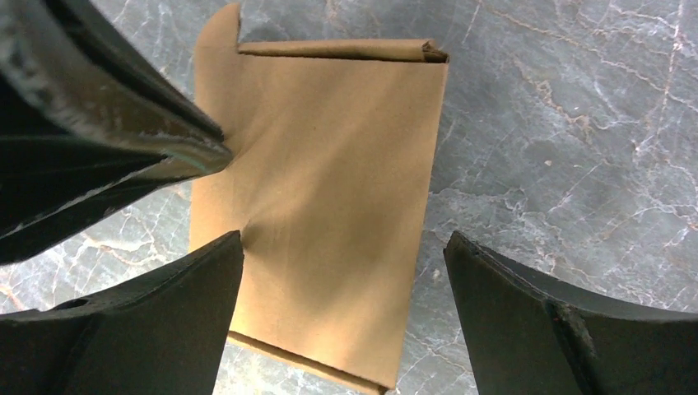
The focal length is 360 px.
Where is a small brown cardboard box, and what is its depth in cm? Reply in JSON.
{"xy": [323, 107], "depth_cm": 13.4}
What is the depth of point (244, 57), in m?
0.140
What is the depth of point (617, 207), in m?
0.164
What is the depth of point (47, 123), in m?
0.061
